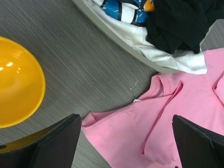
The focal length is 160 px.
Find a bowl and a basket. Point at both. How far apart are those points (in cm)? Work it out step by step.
Bowl: at (16, 81), depth ≈ 23.2 cm
Basket: at (117, 38), depth ≈ 23.1 cm
Offset across the image ≈ 16.1 cm
Depth offset = 23.2 - 23.1 = 0.1 cm
Distance = sqrt(offset across the image^2 + depth offset^2) = sqrt(16.1^2 + 0.1^2) = 16.1 cm
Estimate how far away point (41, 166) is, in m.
0.081
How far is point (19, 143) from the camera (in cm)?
7.8
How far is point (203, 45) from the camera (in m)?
0.373
